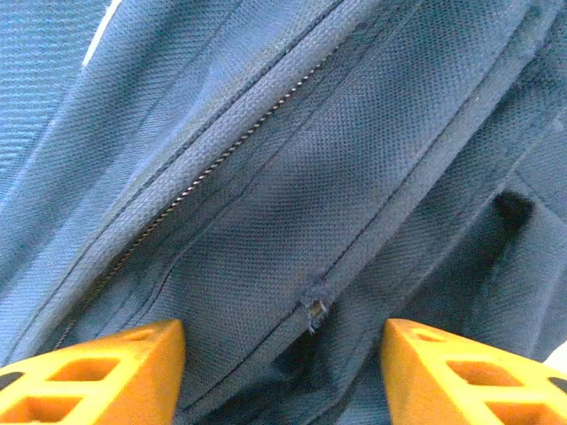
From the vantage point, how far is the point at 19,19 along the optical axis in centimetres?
8.3

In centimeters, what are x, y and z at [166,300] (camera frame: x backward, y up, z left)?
(-9.5, -2.5, 3.1)

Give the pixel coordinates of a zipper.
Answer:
(204,173)

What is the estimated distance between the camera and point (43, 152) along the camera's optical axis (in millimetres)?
88

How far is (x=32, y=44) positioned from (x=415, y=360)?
0.379 feet

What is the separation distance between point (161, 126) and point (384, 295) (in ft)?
0.252

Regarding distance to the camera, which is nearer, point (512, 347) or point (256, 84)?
point (256, 84)

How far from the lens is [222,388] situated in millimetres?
88

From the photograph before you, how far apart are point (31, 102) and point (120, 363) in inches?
2.66

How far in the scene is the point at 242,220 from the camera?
3.61 inches

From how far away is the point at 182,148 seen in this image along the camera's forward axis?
0.071 metres

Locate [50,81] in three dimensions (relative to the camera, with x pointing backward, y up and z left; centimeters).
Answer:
(-8.6, 3.2, 5.8)

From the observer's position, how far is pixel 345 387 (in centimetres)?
9.5

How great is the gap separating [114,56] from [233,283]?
63mm

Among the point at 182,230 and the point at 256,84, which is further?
the point at 182,230

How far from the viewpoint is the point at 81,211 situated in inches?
3.70

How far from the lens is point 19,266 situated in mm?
95
